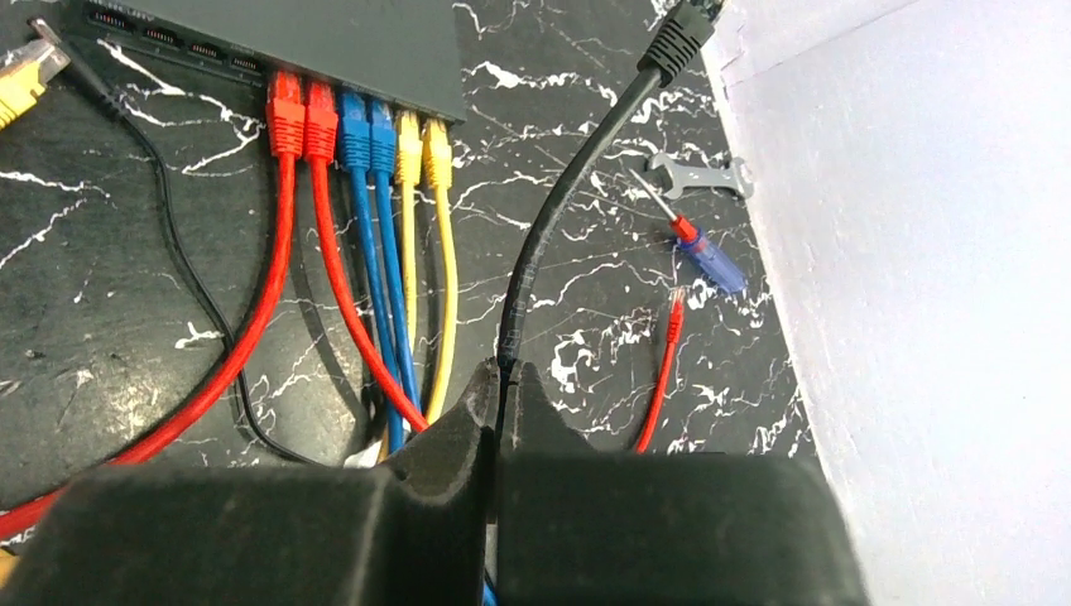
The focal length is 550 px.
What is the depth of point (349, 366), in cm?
23.6
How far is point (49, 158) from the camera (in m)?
0.18
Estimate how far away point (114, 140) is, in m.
0.19
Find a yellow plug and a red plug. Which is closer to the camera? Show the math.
Yellow plug: at (38, 59), depth ≈ 17.0 cm
Red plug: at (284, 89), depth ≈ 22.2 cm
Comparison: 17.0 < 22.2
Answer: yellow plug
